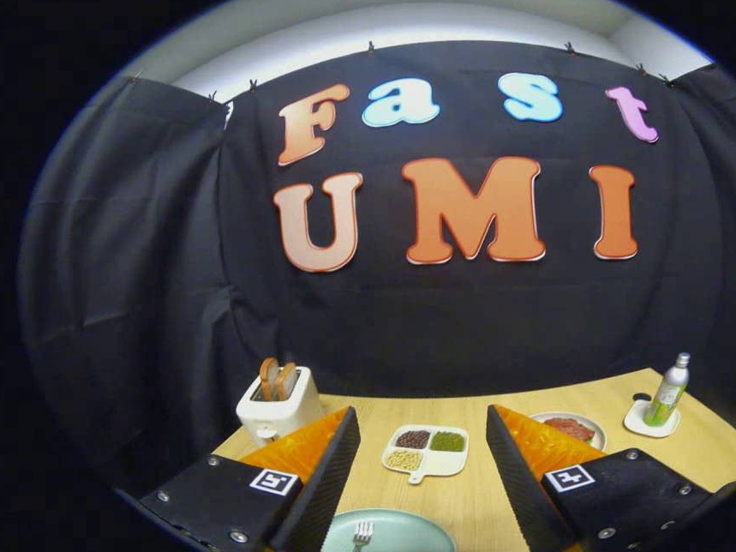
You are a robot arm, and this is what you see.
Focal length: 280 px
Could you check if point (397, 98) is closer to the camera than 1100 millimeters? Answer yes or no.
yes
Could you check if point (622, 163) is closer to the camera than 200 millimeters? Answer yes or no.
no
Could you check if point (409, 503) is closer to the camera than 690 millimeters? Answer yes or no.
yes
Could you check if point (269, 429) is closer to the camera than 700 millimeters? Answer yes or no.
yes
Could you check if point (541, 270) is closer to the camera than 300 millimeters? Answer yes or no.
no
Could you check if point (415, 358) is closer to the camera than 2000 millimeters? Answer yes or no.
yes
